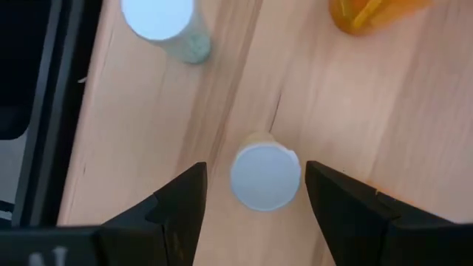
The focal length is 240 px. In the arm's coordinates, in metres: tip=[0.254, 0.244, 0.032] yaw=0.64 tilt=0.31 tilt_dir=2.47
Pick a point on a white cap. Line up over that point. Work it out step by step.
White cap: pixel (264, 172)
Going straight down, the gripper lands at: (258, 174)
Gap right in the picture ≈ 0.002 m
Gap up in the picture ≈ 0.006 m
Picture right, in the arm's axes = (cos(yaw), sin(yaw)) = (cos(0.64), sin(0.64)) = (0.802, 0.597)
Picture up, in the arm's axes = (-sin(yaw), cos(yaw)) = (-0.597, 0.802)
Move = gap right * picture right + gap up * picture up = 0.002 * (0.802, 0.597) + 0.006 * (-0.597, 0.802) = (-0.002, 0.006) m
New position = tip + move = (0.254, 0.244) + (-0.002, 0.006) = (0.252, 0.250) m
Length of the move = sqrt((-0.002)^2 + 0.006^2) = 0.006 m
Lined up already (within 0.02 m)? 0.006 < 0.02, so yes
